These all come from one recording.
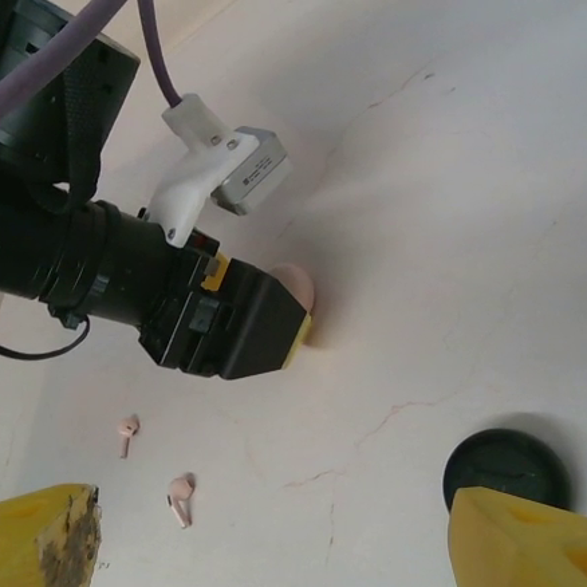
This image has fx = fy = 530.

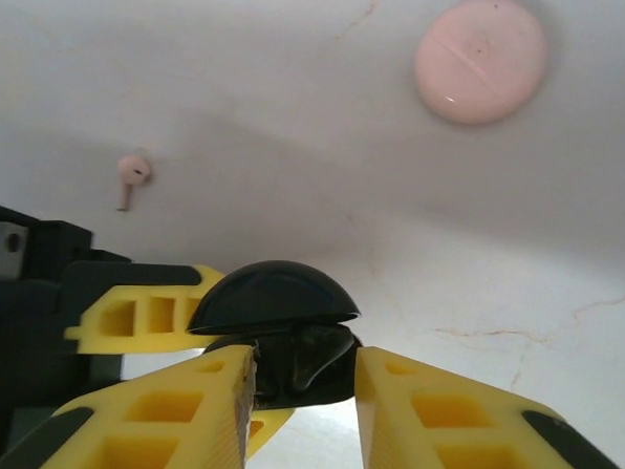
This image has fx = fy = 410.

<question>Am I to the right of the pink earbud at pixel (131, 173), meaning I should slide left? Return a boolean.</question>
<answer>true</answer>
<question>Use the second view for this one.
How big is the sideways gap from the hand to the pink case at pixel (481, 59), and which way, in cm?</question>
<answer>right 6.8 centimeters</answer>
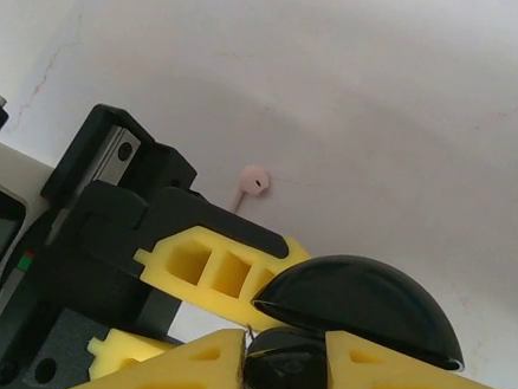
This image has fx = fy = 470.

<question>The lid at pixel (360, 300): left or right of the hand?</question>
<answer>right</answer>
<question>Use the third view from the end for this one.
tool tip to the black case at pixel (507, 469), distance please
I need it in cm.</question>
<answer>14.8 centimeters</answer>
